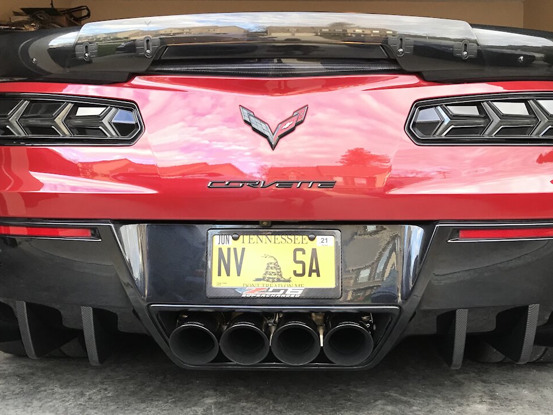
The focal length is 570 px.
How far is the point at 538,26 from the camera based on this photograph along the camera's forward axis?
896 cm

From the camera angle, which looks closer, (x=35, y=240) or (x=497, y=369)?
(x=35, y=240)

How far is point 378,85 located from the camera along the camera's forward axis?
1.26 m

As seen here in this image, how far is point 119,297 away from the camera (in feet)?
4.11

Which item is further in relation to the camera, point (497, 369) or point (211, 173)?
point (497, 369)

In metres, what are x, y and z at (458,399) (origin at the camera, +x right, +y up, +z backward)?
(0.48, -0.51, -1.50)

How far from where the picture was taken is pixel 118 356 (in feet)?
6.16

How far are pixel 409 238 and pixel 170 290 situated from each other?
51 centimetres

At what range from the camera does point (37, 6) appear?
25.4 ft

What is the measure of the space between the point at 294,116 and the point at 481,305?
579 mm

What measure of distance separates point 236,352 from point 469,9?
990cm

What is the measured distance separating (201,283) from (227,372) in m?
0.60

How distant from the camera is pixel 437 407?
144 cm

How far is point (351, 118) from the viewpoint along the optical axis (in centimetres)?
122

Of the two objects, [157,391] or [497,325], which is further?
[157,391]

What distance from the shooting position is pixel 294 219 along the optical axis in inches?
45.8

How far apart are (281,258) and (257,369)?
259 mm

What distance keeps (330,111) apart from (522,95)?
0.43m

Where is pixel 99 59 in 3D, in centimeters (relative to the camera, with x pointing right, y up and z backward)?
(-40, 33, -129)

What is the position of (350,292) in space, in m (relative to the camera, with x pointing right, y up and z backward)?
(0.15, -0.18, -1.19)

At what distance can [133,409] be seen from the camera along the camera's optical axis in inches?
56.5
